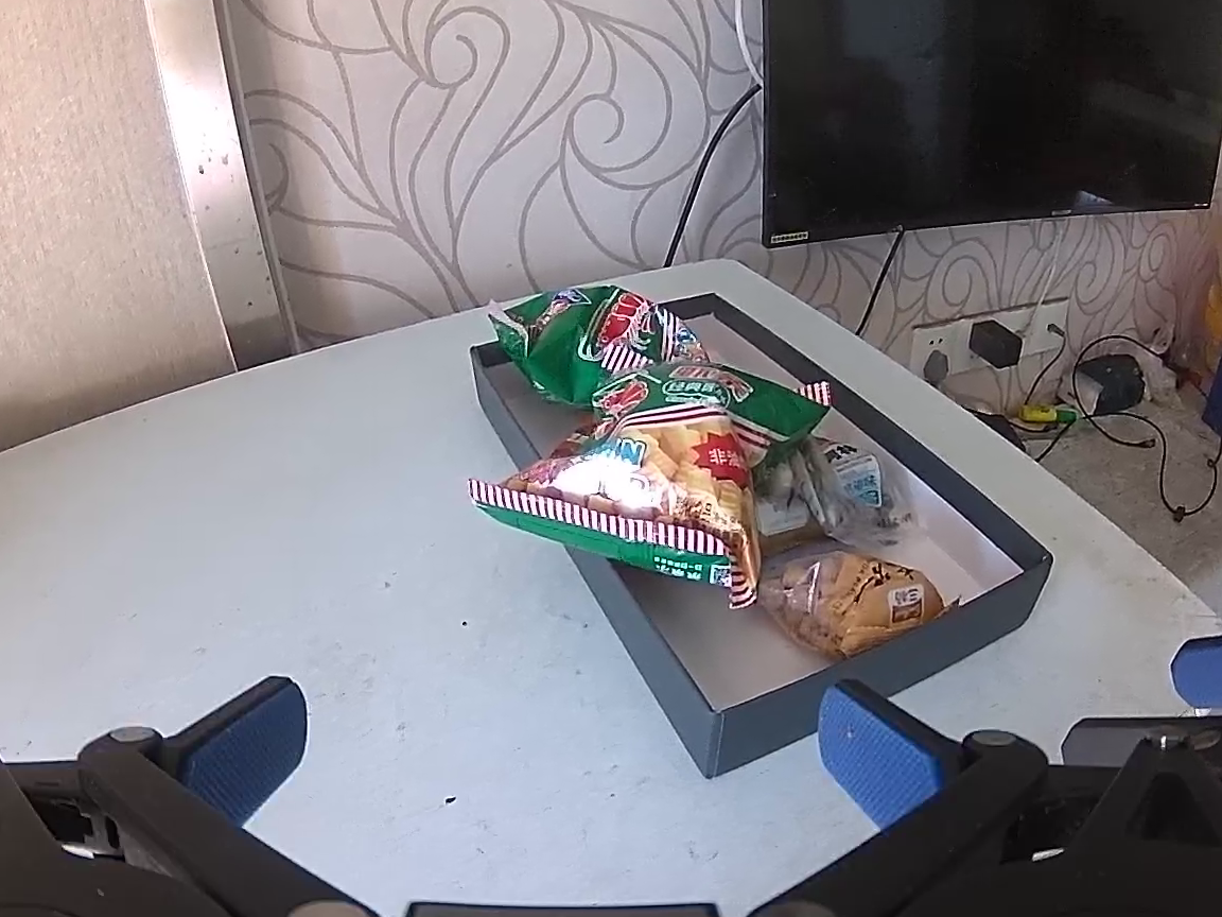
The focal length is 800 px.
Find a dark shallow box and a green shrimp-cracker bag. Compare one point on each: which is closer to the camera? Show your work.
Dark shallow box: pixel (728, 676), depth ≈ 31.3 cm
Green shrimp-cracker bag: pixel (658, 489), depth ≈ 27.8 cm
Compare the depths: 27.8 < 31.3
Closer to the camera: green shrimp-cracker bag
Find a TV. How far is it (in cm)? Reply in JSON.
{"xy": [999, 24], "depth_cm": 64.3}
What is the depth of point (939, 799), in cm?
7.9
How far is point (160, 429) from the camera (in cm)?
52.6
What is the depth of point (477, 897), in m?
0.245
